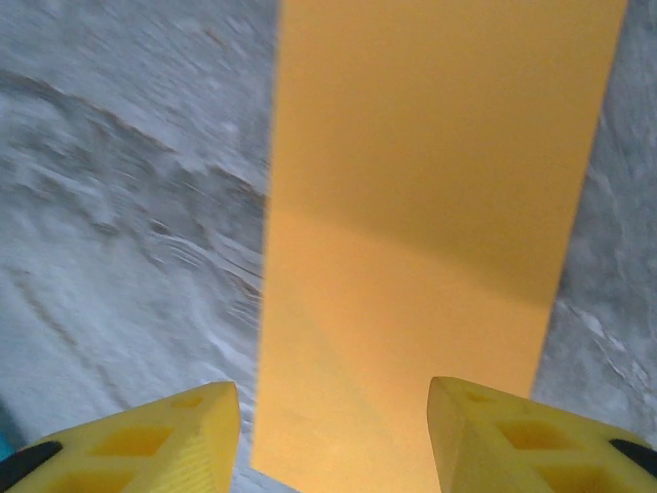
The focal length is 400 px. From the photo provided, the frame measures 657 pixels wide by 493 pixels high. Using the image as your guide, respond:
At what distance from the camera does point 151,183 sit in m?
0.179

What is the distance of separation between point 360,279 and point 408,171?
4.2 cm

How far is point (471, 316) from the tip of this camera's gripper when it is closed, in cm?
6.0

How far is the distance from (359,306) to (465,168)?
6.0 centimetres

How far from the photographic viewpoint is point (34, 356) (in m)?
0.250

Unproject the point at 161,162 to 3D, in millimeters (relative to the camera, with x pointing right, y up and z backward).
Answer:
(-73, 37, -174)

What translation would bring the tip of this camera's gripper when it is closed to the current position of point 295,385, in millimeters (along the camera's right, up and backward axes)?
(-15, -22, -73)

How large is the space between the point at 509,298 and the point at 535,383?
0.094 ft

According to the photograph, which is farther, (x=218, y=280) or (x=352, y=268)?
(x=218, y=280)

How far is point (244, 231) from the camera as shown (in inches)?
6.39

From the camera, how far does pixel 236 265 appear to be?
0.167 m

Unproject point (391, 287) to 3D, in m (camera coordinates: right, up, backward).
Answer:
(0.022, -0.014, -0.140)

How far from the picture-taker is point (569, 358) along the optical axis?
0.120 m

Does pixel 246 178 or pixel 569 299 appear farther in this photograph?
pixel 246 178

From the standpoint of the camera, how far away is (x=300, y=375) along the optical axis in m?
0.164

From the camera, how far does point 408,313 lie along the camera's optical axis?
0.458 feet

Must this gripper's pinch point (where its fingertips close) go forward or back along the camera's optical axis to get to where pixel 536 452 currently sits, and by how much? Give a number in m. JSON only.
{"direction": "back", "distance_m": 0.033}

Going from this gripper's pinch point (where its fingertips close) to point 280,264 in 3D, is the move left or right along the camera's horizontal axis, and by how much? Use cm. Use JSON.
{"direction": "left", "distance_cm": 2.0}

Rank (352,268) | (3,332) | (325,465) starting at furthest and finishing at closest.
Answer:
(3,332)
(325,465)
(352,268)

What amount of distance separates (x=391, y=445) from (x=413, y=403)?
0.070 feet

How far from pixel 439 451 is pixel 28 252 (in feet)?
0.819

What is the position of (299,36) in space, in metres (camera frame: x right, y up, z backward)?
(-0.010, 0.072, -0.137)

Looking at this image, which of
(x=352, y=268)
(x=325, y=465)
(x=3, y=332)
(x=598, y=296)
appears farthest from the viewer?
(x=3, y=332)

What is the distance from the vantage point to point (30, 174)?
216 millimetres

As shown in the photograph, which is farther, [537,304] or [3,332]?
[3,332]

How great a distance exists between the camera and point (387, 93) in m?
0.128

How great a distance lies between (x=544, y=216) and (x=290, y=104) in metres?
0.092
